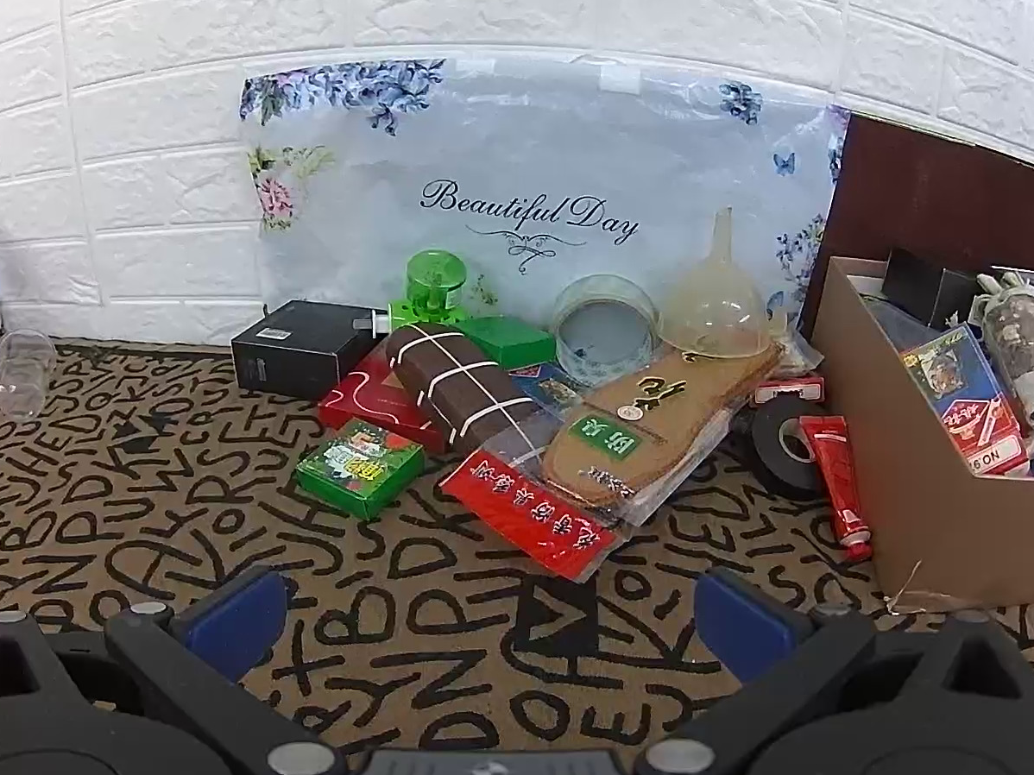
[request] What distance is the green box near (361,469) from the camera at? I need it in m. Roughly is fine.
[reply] 0.40m.
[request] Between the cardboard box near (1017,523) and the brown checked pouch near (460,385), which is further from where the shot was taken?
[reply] The brown checked pouch.
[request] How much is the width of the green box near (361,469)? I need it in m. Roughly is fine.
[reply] 0.07m.
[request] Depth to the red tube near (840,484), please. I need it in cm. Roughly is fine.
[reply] 38cm.
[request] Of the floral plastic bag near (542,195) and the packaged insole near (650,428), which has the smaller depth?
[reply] The packaged insole.
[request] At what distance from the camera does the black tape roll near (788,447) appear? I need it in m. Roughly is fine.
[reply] 0.42m.
